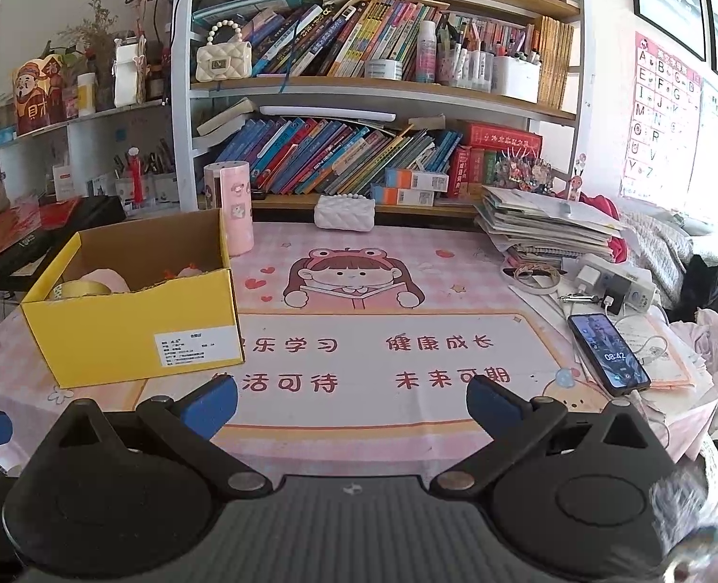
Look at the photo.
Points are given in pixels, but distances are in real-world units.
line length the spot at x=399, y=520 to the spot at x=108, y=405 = 37 cm
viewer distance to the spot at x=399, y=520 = 5 cm
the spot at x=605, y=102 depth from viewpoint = 89 cm
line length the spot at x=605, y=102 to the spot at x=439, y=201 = 81 cm
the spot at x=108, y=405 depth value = 29 cm
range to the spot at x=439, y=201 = 82 cm
